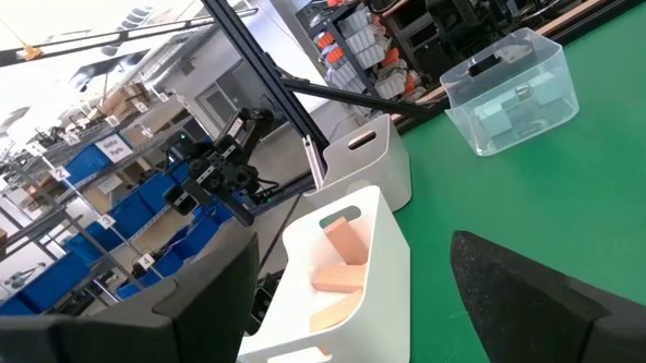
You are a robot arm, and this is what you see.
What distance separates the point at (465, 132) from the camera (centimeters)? 44.3 centimeters
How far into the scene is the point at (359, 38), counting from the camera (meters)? 2.693 meters
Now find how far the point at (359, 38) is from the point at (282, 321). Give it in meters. 2.663 meters
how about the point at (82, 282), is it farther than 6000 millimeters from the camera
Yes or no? no
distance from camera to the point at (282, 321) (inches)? 13.9 inches
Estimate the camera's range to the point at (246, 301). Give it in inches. 3.6 inches
